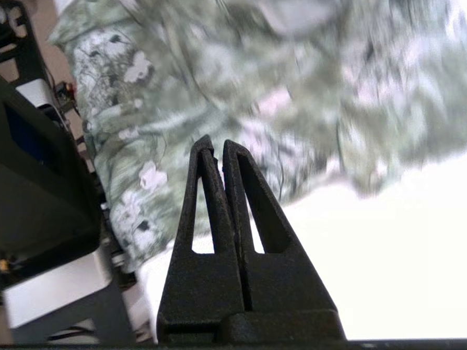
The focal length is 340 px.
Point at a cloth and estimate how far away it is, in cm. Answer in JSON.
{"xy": [332, 69], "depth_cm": 36.7}
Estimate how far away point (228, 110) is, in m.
0.414
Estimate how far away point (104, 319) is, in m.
0.441
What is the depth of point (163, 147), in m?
0.445
